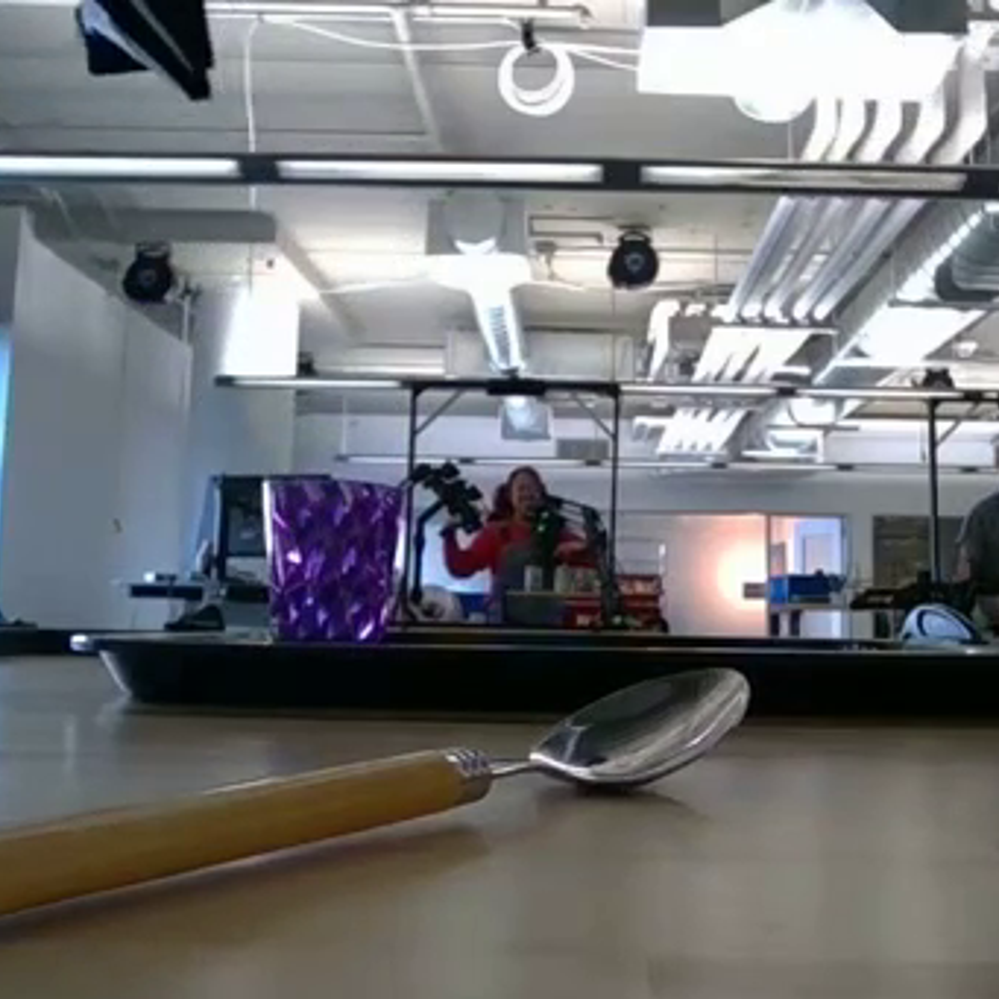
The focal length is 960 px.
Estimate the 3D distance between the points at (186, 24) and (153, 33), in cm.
3.6
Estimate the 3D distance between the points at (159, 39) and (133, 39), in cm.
1.3
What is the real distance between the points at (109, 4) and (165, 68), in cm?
3.9
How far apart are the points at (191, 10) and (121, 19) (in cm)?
4.7
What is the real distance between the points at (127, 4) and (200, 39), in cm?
5.7
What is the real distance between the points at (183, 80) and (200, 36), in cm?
2.6
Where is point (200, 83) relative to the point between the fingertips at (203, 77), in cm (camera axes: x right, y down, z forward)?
-0.5, -0.1, 0.8
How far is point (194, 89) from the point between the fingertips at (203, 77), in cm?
1.0
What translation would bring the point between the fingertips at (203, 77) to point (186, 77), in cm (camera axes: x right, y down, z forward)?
-1.1, -0.3, 0.6
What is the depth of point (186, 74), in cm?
45.4
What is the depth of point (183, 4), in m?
0.431
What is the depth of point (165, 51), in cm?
45.4
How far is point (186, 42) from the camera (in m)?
0.432
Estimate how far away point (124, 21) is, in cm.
45.3
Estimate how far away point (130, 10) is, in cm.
45.6
